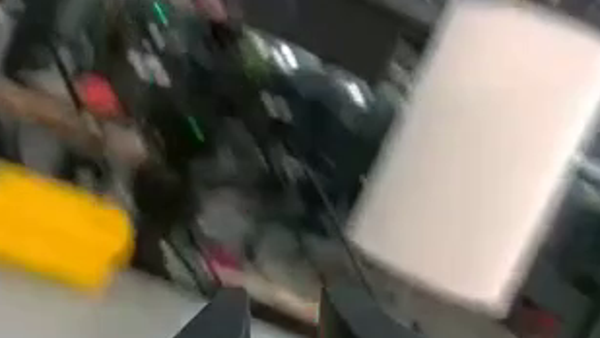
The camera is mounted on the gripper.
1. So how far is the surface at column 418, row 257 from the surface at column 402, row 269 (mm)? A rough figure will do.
17
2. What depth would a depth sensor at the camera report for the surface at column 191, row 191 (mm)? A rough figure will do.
737
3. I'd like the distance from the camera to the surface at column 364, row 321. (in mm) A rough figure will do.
90
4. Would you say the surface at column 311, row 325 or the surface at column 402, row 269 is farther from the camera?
surface at column 311, row 325
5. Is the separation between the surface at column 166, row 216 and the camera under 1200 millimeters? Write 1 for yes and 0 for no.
1
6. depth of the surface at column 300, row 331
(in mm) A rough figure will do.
802
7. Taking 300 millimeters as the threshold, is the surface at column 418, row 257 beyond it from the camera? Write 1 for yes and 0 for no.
1
